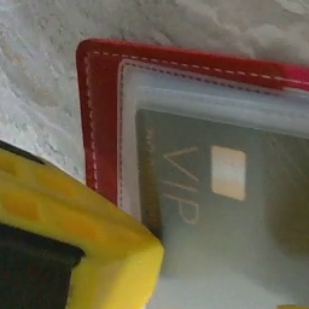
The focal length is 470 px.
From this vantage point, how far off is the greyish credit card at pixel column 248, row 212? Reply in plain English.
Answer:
The scene depth at the greyish credit card at pixel column 248, row 212 is 10.3 cm.
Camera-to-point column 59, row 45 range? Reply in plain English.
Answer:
Seen from the camera, point column 59, row 45 lies at a depth of 13.9 cm.
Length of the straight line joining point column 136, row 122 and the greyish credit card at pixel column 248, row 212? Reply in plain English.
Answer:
The Euclidean distance from point column 136, row 122 to the greyish credit card at pixel column 248, row 212 measures 3.6 cm.
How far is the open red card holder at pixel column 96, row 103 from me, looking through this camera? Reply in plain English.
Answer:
Along the camera's viewing axis, the open red card holder at pixel column 96, row 103 is 12.9 cm out.
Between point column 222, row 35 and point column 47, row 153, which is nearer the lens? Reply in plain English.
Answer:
Comparing how far point column 47, row 153 and point column 222, row 35 are from the camera, the nearer is point column 222, row 35.
